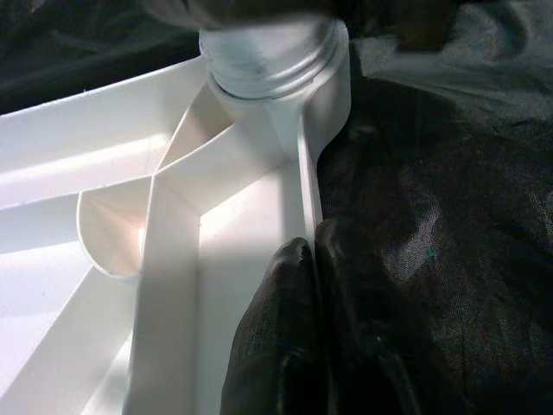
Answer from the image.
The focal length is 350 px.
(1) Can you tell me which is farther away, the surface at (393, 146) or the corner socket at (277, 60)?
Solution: the surface at (393, 146)
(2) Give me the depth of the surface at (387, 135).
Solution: 0.153 metres
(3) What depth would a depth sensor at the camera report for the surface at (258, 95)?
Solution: 0.129 metres
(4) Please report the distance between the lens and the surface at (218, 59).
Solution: 0.122 metres
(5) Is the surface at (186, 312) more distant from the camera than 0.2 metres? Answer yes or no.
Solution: no
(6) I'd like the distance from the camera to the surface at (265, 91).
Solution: 0.127 metres
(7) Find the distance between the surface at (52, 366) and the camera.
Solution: 0.131 metres
